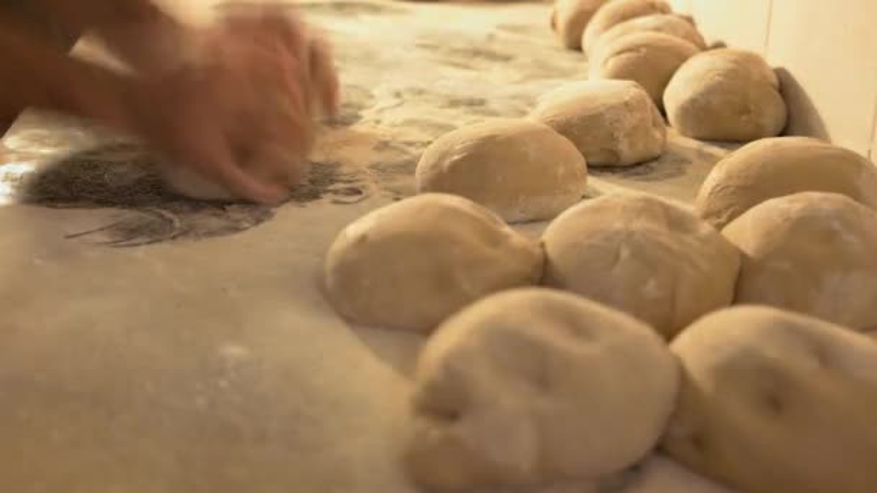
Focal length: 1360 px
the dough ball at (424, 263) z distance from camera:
28.9 inches
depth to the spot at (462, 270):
28.7 inches
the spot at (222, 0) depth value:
38.9 inches
